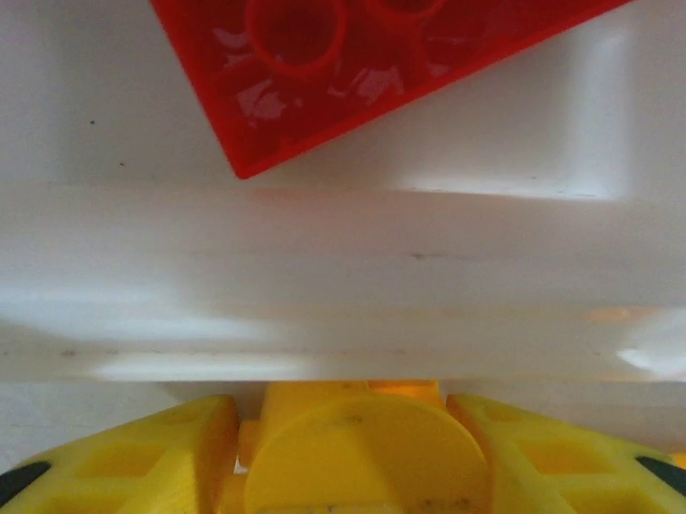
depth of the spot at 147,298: 0.086 metres.
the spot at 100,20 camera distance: 0.072 metres.
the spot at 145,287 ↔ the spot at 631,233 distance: 0.103 metres.
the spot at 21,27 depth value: 0.074 metres.
